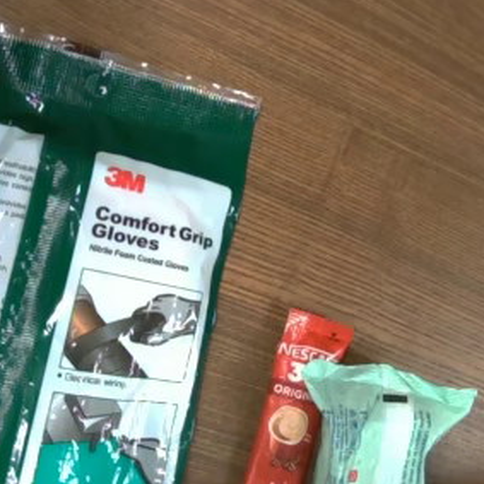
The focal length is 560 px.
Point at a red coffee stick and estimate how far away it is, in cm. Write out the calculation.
Pixel: (315, 336)
Edges: (260, 422), (315, 441)
Apparent span = √((315 − 260)² + (441 − 422)²) = 58 px
Actual span ≈ 2.6 cm
Depth = focal length × actual span ÷ apparent span = 560 × 2.6 ÷ 58 = 25.1 cm
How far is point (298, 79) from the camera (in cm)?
26.6
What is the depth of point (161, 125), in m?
0.238
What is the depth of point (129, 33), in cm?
24.0
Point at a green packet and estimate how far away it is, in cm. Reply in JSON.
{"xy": [53, 200], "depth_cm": 21.2}
